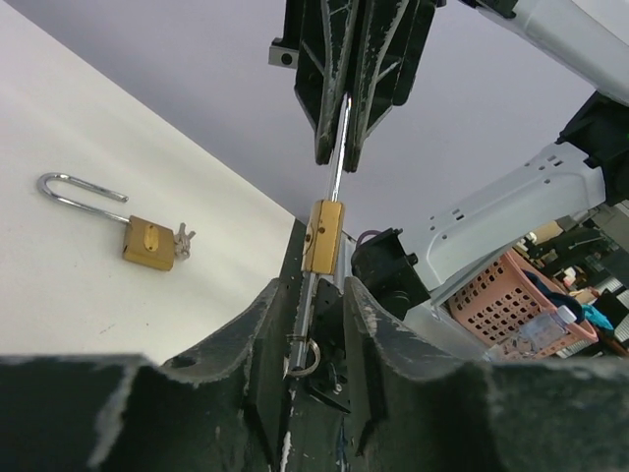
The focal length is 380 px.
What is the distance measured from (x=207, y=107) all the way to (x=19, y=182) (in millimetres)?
376

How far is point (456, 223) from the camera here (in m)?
0.390

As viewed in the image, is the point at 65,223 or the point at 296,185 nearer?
the point at 65,223

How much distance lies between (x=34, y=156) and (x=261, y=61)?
375mm

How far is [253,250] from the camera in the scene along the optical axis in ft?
1.682

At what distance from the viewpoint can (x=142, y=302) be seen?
335 mm

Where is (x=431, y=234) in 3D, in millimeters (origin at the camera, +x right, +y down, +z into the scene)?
(115, -1, 397)

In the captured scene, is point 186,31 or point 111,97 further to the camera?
point 186,31

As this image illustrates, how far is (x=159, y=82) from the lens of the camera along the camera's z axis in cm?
64.8

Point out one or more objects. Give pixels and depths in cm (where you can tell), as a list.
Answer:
- key (307, 307)
- ring (303, 350)
- padlock (323, 236): 13.2 cm

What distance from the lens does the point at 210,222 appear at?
1.614 ft

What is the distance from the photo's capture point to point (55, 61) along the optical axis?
519mm

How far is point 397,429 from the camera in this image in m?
0.057

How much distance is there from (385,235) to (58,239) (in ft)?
1.039

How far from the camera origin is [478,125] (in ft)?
2.137

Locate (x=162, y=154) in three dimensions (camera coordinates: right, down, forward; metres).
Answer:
(-0.219, -0.111, 0.529)

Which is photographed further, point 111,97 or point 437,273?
point 111,97

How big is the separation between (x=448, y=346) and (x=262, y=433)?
0.686 meters
